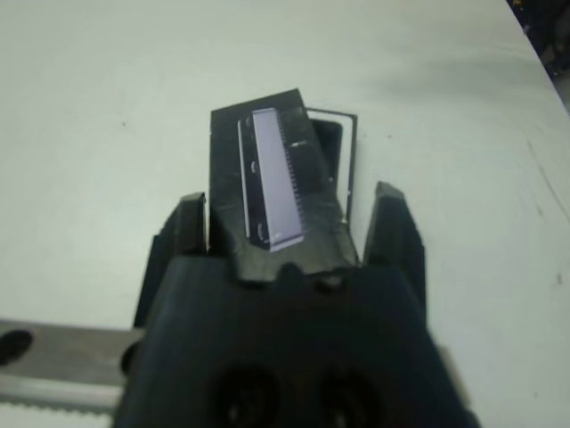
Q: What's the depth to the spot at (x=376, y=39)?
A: 30.2 cm, roughly.
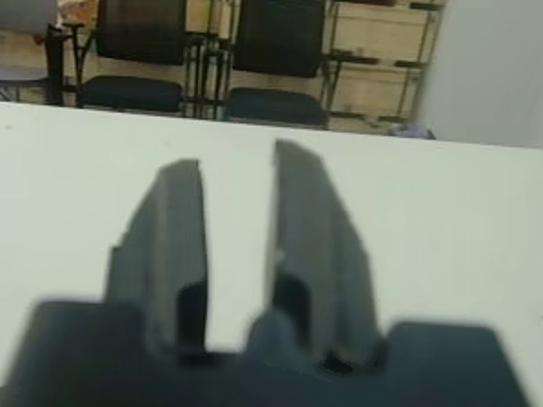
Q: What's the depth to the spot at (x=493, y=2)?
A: 243.9 cm, roughly.
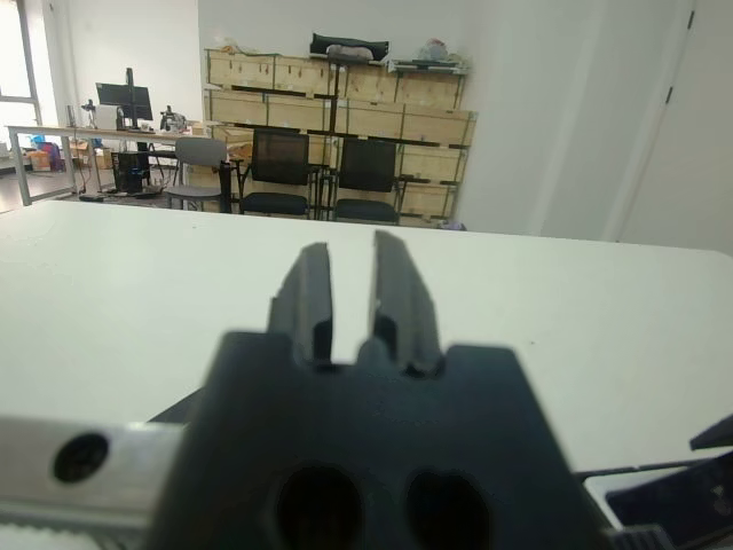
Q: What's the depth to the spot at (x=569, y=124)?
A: 224.7 cm, roughly.
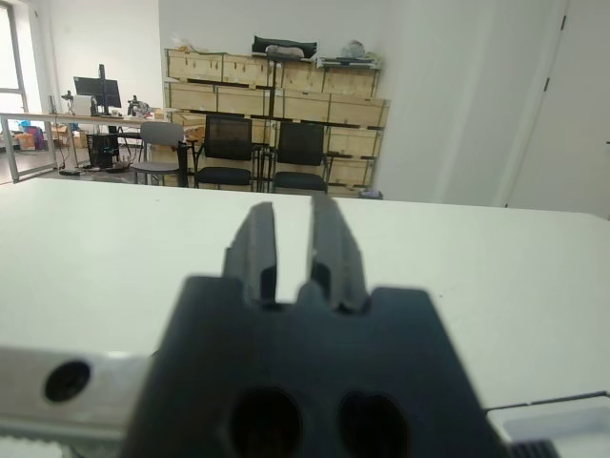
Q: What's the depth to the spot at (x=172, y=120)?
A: 243.2 cm, roughly.
